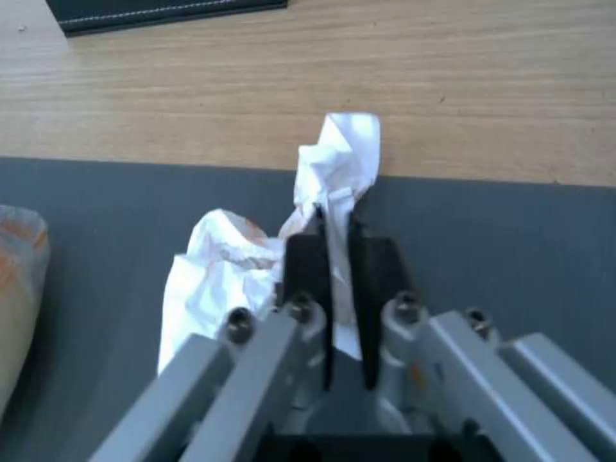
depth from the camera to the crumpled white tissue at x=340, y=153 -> 14 centimetres.
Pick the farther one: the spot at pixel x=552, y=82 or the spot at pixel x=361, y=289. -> The spot at pixel x=552, y=82.
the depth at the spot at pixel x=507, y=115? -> 18 centimetres.
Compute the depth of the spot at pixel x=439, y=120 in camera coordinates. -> 18 centimetres.
